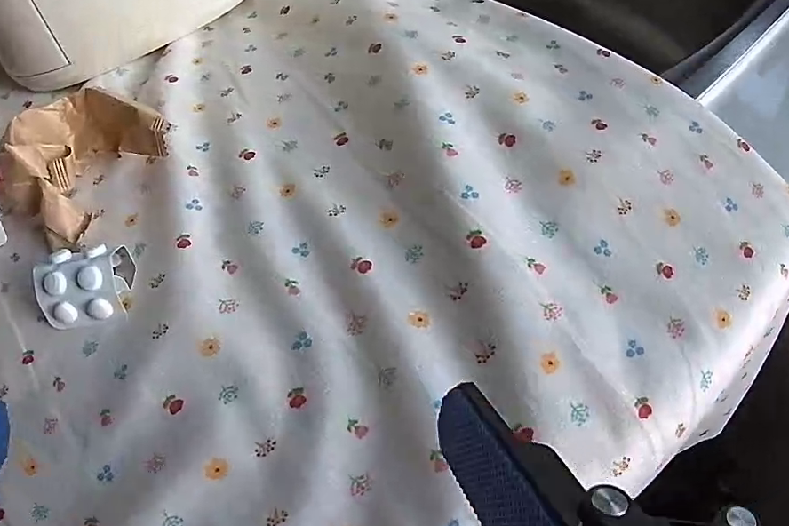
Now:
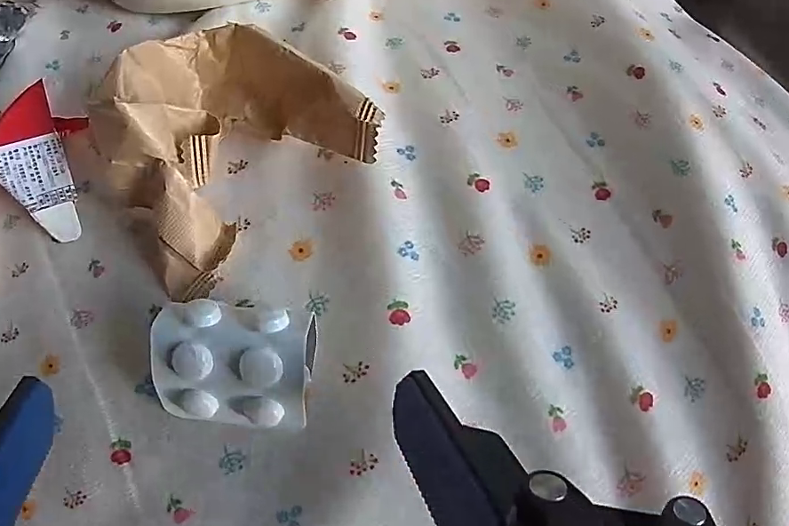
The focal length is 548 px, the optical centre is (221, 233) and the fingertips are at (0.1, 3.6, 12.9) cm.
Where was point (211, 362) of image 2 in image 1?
[64, 281]
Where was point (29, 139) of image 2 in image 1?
out of view
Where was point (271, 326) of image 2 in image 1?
[93, 253]
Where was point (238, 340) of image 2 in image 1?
[76, 265]
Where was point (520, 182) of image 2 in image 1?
[279, 148]
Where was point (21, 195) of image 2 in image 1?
out of view
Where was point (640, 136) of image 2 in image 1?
[372, 93]
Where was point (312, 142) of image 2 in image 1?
[140, 153]
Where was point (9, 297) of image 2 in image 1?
out of view
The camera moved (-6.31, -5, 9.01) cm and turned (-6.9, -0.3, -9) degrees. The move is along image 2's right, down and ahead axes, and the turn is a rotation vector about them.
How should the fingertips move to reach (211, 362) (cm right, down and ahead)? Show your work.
Same point in image 1: (64, 281)
Lens distortion: small
Corrected for the turn = (64, 281) rotated by (6.9, 0.3, 9) degrees = (67, 190)
Shift in y = 190 - 362 = -172 px
Pixels from centre = 190 - 233 = -43 px
Depth = (focal length * move down - pixels from centre * move ahead) / shift = (548 * (-5) - (-43) * 9.01) / (-172) = (-2740 - (-387.43)) / (-172) = -2352.57 / (-172) = 13.7 cm
Right of the camera = (x - centre x) * depth / focal length = (211 - 221) * 13.7 / 548 = -0.2 cm
Down from the camera = (y - centre y) * depth / focal length = (362 - 233) * 13.7 / 548 = 3.2 cm
Offset = (right, down, depth) - fingertips = (-0.2, 3.2, 13.7) - (0.1, 3.6, 12.9) = (-0.3, -0.4, 0.8) cm
Would the fingertips close on that exact spot? maybe
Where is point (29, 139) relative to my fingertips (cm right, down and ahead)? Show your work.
Same point in image 1: out of view, so can't triangulate
Depth ≈ 19.6 cm
Right of the camera ≈ -7.2 cm
Down from the camera ≈ -3.5 cm
Offset = (right, down, depth) - fingertips = (-7.2, -3.5, 19.6) - (0.1, 3.6, 12.9) = (-7.3, -7.1, 6.7) cm
Would the fingertips close on that exact spot? no
